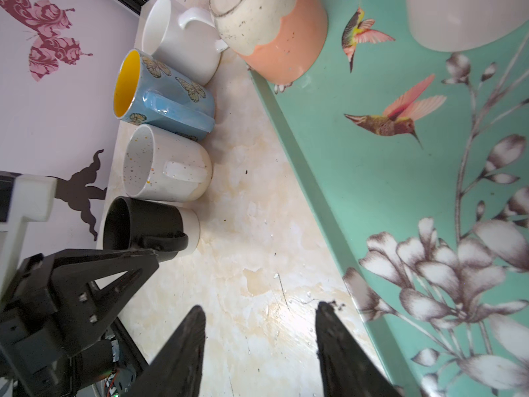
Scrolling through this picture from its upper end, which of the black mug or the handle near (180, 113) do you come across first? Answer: the handle
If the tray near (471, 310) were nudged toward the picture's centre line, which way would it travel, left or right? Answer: left
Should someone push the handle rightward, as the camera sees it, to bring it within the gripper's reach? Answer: yes
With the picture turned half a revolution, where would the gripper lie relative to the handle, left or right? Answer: left
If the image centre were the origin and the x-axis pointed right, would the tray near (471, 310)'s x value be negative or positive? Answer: positive
